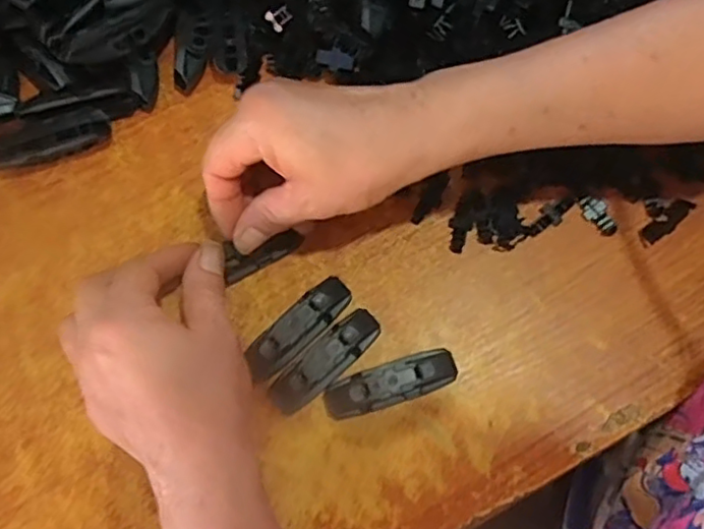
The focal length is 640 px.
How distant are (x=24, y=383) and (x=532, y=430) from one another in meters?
0.290

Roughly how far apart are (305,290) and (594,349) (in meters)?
0.170

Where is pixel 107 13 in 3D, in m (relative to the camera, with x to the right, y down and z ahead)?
(-0.144, -0.147, 0.377)

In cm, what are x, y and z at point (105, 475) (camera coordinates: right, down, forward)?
(-13.6, 11.6, 35.3)

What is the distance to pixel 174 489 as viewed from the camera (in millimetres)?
282

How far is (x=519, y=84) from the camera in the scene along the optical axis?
29.4 cm

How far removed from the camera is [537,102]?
28.9cm

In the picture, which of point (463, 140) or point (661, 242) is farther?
point (661, 242)

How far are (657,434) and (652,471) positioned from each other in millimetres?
55

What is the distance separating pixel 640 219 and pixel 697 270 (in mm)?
44

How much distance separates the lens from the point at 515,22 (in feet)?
1.191

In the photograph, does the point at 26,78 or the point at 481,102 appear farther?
the point at 26,78

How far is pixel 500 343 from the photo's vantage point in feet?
1.220

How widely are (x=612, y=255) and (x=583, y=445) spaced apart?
0.111 m

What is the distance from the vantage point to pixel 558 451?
355 millimetres

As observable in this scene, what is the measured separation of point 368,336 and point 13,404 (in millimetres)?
207

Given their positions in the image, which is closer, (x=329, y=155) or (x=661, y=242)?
(x=329, y=155)

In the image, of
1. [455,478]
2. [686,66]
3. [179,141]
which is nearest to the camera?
[686,66]

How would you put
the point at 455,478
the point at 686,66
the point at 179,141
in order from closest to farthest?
the point at 686,66, the point at 455,478, the point at 179,141

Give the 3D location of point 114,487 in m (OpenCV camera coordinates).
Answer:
(-0.130, 0.122, 0.351)

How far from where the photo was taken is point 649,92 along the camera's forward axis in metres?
0.289

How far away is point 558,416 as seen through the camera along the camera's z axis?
14.18 inches

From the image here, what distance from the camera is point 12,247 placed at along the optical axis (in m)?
0.390
